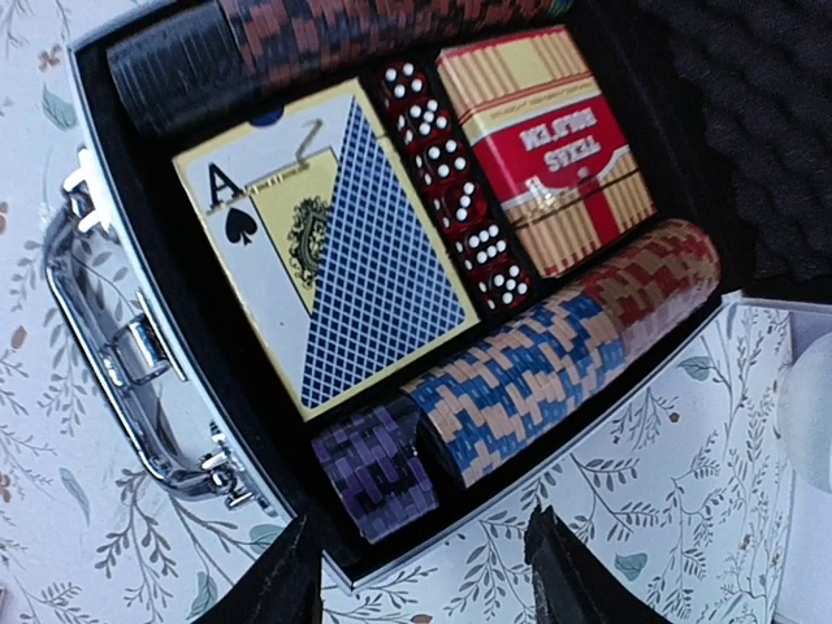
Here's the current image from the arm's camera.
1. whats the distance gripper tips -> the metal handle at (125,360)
~11.2 centimeters
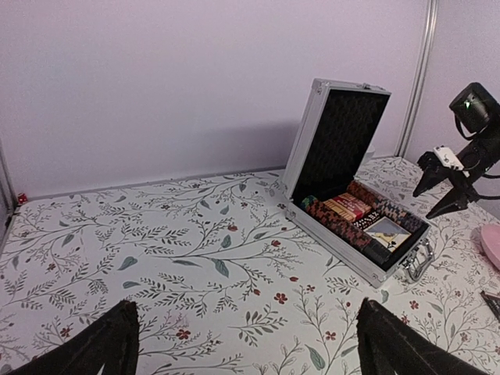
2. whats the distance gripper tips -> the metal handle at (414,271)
~38.6 centimeters
